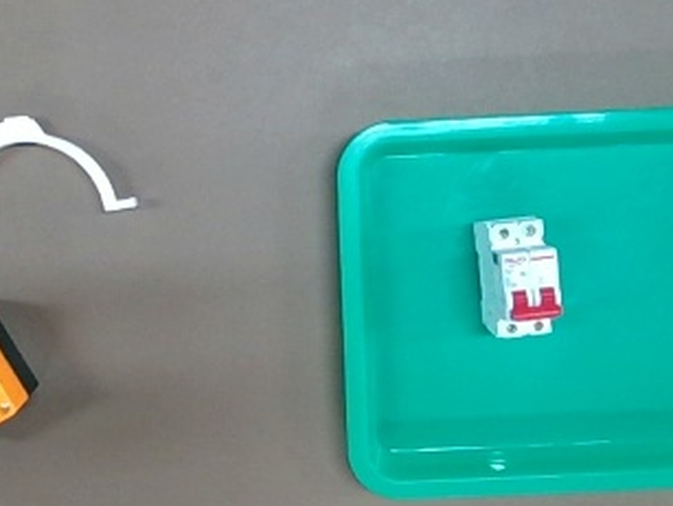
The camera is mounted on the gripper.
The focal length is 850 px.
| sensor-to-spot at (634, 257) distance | 62.6 cm. |
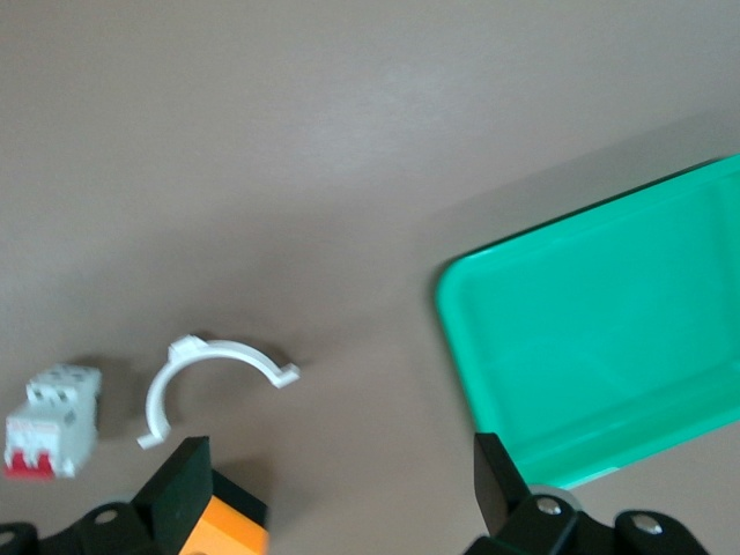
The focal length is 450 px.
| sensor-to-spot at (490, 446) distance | 13.5 cm. |
